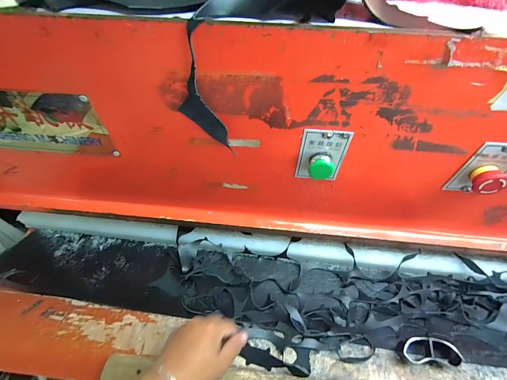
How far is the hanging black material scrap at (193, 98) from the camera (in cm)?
27.8
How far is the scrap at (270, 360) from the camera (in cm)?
39.2
